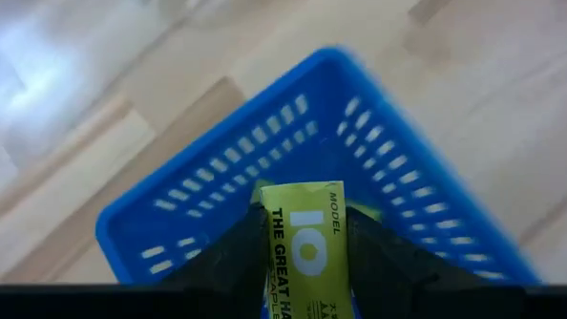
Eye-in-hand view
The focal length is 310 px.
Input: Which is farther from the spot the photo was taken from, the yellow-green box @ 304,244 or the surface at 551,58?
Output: the surface at 551,58
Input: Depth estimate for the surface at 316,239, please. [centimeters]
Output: 9.2 cm
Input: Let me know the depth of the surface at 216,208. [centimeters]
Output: 17.0 cm
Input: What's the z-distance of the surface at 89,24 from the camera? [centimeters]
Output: 21.3 cm
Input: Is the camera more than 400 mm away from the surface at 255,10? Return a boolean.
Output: false
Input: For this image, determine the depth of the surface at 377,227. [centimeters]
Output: 8.7 cm
